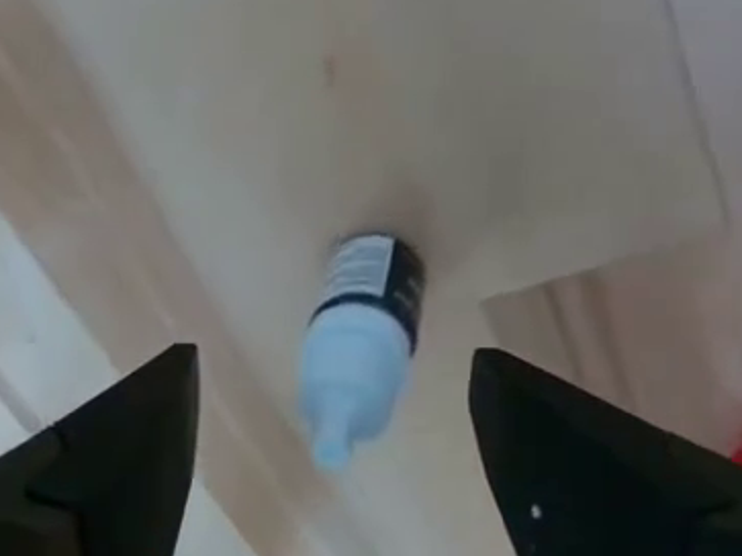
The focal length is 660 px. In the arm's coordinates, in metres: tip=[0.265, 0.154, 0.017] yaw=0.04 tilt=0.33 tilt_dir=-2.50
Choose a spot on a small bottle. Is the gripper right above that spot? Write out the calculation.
Small bottle: at (360, 334)
Going straight down, the gripper lands at: (339, 372)
Error right in the image ≈ 0.002 m
Error up in the image ≈ 0.011 m
Image right, in the arm's axes = (cos(yaw), sin(yaw)) = (cos(0.04), sin(0.04)) = (0.999, 0.040)
Image up, in the arm's axes = (-sin(yaw), cos(yaw)) = (-0.040, 0.999)
Move = error right × image right + error up × image up = 0.002 × (0.999, 0.040) + 0.011 × (-0.040, 0.999) = (0.002, 0.011) m
Target = tip + move = (0.265, 0.154) + (0.002, 0.011) = (0.267, 0.165) m
Distance to move = √(0.002² + 0.011²) = 0.011 m
Lined up (within 0.02 m)? 0.011 < 0.02, so yes
